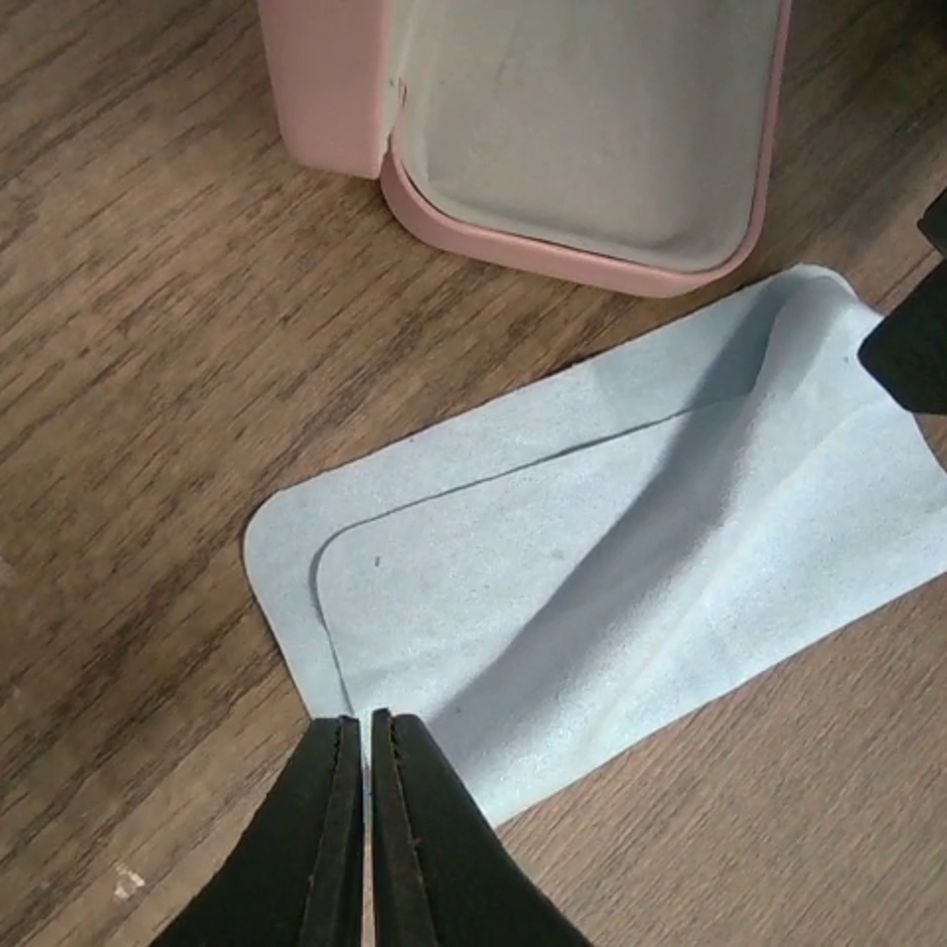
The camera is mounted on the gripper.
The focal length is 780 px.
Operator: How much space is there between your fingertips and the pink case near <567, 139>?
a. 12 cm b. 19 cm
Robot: a
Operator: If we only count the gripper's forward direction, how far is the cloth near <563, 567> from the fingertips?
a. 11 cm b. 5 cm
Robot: b
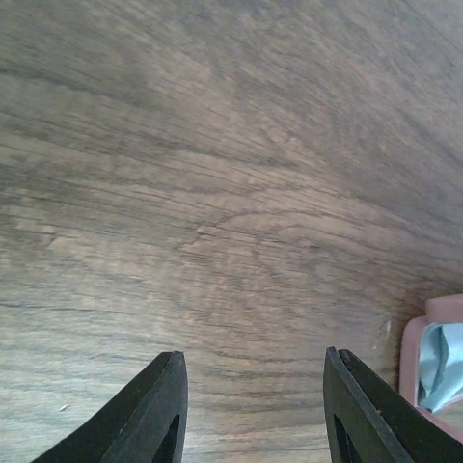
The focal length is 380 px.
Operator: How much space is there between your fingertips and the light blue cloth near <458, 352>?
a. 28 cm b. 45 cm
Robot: a
